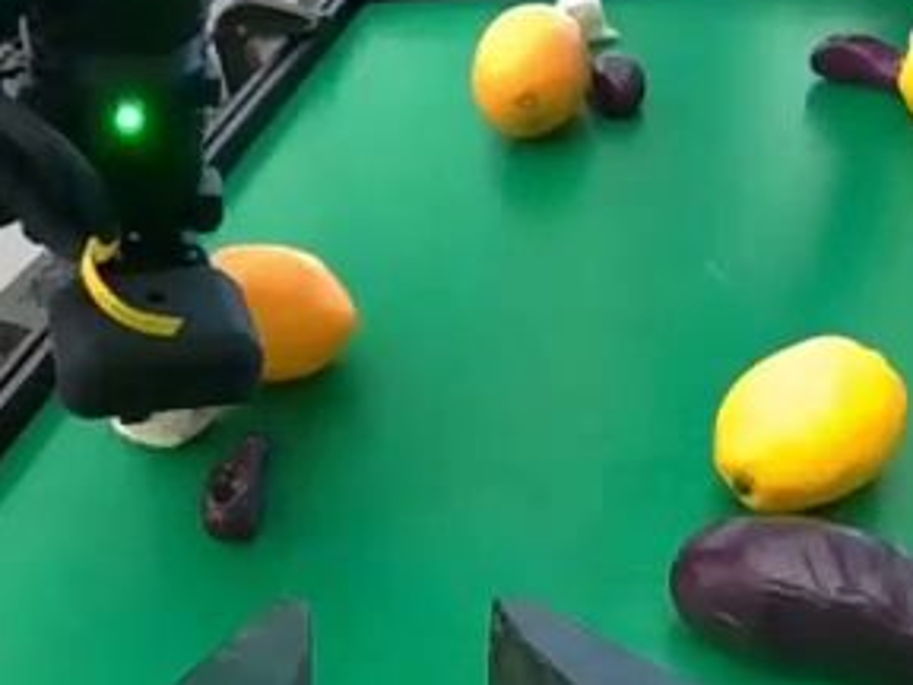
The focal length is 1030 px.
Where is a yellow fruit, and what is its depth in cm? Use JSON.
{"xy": [809, 426], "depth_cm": 32.0}
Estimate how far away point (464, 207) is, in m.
0.515
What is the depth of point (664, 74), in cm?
55.7
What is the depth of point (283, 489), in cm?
41.2
